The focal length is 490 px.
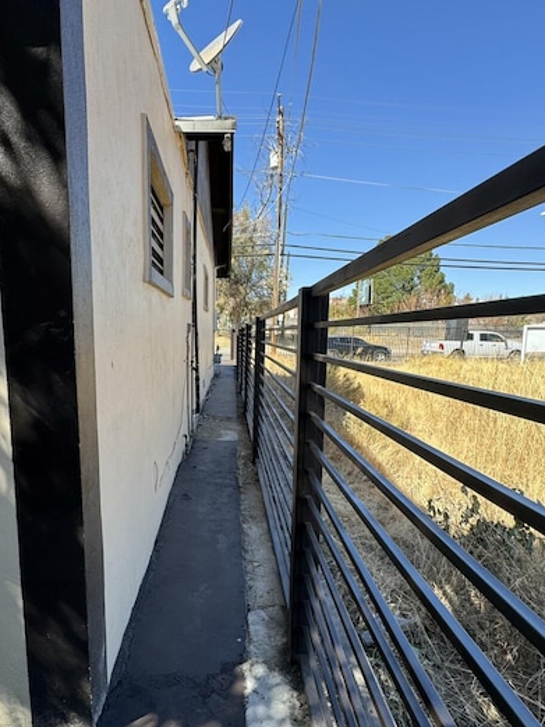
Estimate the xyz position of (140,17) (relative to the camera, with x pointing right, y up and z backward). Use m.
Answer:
(-0.71, 1.77, -2.68)

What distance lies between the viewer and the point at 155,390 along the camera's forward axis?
3240 millimetres

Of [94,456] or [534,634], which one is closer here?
[534,634]

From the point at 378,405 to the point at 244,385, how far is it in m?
2.89

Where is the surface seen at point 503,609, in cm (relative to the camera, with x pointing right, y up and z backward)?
(32, -35, -69)

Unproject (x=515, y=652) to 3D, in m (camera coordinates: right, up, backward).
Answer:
(1.02, -1.23, -2.09)

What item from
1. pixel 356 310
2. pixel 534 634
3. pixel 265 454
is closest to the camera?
pixel 534 634

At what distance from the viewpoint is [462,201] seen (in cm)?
93

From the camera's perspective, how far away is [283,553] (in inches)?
102

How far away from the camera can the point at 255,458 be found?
5.35 meters

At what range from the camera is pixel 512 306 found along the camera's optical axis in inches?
30.4

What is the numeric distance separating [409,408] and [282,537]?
2863 mm

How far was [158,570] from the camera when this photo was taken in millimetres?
2828

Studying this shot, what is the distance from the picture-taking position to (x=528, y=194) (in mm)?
759

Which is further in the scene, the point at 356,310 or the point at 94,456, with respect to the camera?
the point at 356,310

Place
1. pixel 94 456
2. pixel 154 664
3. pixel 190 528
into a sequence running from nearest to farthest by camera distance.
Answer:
pixel 94 456, pixel 154 664, pixel 190 528

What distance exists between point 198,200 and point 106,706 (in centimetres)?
608

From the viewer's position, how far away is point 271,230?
23586 millimetres

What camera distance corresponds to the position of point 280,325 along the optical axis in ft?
13.7

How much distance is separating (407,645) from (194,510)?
119 inches

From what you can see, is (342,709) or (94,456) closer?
(342,709)

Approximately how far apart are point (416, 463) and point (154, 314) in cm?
264

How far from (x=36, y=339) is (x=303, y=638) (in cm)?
159
